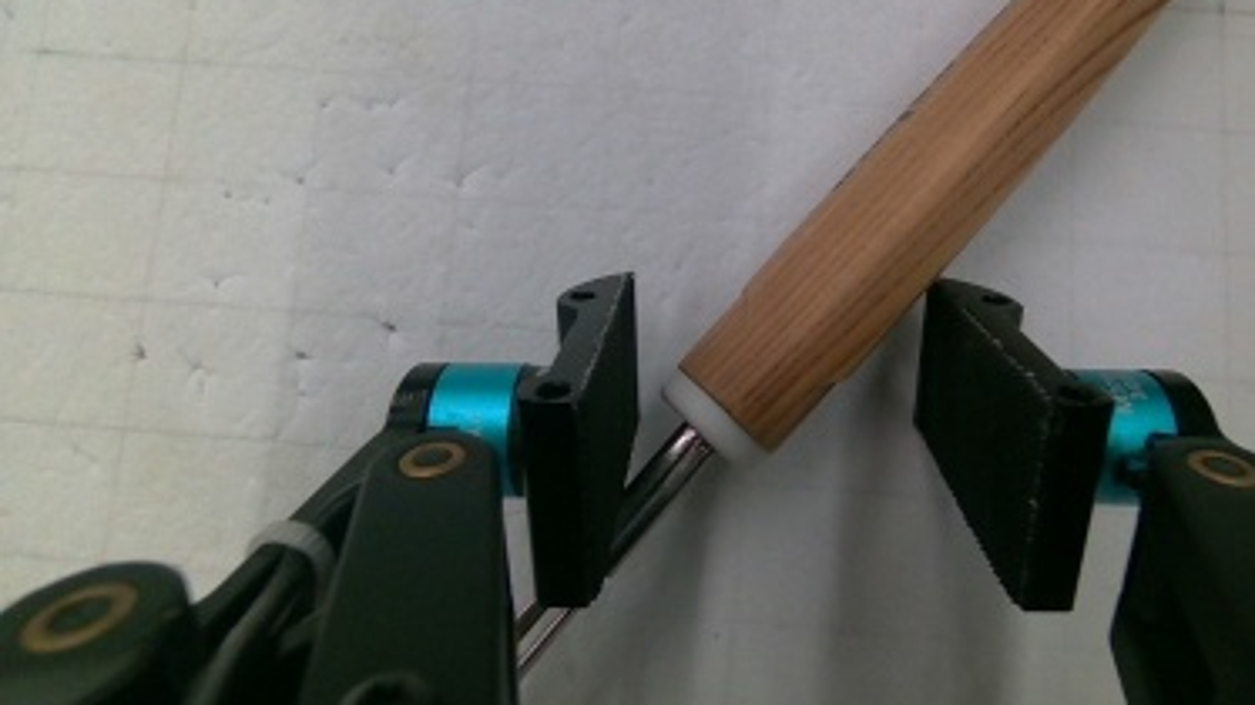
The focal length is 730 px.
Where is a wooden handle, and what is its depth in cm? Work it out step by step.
Position in the image: (890, 226)
Edge pixels: (911, 111), (1005, 196)
Size in pixels = sqrt((1005 - 911)**2 + (196 - 111)**2) = 127 px
Real size ~ 1.7 cm
Distance from the camera = focal length * real size / size in pixels = 730 * 1.7 / 127 = 9.8 cm
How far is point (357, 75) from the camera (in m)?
0.117
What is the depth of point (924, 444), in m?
0.108
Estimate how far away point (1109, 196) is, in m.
0.113
